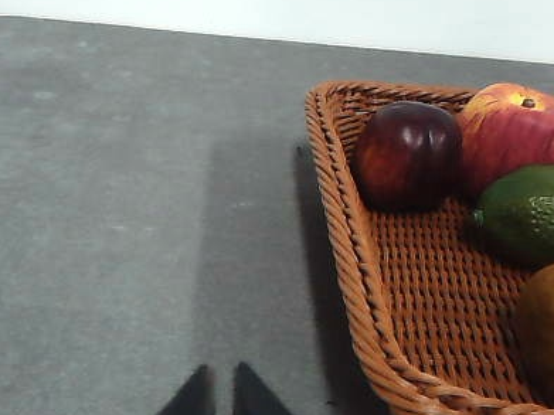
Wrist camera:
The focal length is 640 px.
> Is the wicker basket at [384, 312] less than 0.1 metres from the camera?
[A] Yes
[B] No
[B] No
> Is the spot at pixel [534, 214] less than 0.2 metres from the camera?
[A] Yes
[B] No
[B] No
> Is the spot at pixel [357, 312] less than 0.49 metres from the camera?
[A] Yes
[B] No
[A] Yes
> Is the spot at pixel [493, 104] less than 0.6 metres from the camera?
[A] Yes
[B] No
[A] Yes
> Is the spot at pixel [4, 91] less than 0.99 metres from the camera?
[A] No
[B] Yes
[B] Yes
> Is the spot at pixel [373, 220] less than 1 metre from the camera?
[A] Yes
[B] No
[A] Yes
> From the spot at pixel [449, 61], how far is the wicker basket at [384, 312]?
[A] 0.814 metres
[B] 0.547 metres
[B] 0.547 metres
